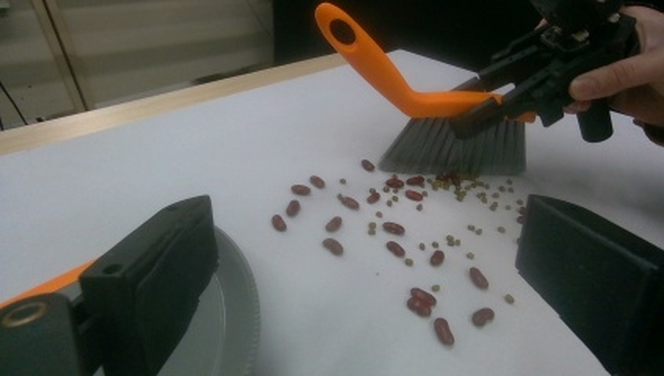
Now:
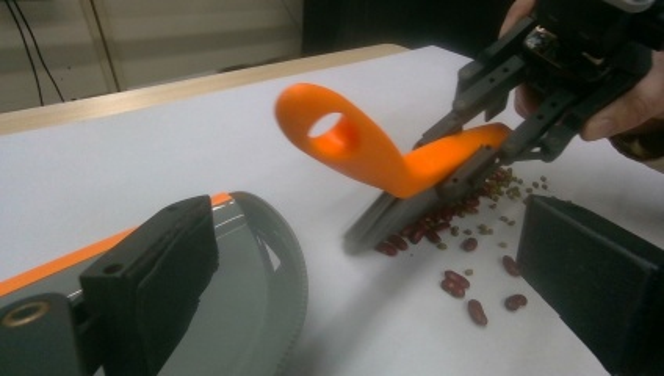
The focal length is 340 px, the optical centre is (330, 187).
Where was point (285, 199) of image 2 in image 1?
[247, 223]
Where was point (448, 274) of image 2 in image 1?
[415, 292]
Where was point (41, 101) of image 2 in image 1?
[2, 124]
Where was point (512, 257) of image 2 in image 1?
[479, 268]
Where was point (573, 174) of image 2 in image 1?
[539, 176]
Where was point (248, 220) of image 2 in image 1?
hidden
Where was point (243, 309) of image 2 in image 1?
[198, 349]
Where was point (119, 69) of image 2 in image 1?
[85, 86]
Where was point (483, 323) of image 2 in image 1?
[449, 343]
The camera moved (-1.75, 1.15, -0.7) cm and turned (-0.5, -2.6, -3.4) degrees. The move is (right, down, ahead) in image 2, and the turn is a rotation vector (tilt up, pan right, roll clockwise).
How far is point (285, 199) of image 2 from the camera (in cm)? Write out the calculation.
Match in image 1: (247, 223)
Lens distortion: small
Corrected for the turn = (247, 223) rotated by (0.5, 2.6, 3.4) degrees = (261, 215)
Shift in x = 261 - 285 = -24 px
Pixels from centre = 261 - 330 = -69 px
Depth = (focal length · move right - pixels from centre · move ahead) / shift = (340 · (-1.75) - (-69) · (-0.7)) / (-24) = (-595 - 48.3) / (-24) = -643.3 / (-24) = 26.8 cm
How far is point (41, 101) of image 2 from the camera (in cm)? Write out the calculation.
Match in image 1: (2, 124)
Lens distortion: small
Corrected for the turn = (2, 124) rotated by (0.5, 2.6, 3.4) degrees = (34, 105)
Shift in x = 34 - 41 = -7 px, too small to triangulate
Depth by eye ≈ 111.6 cm
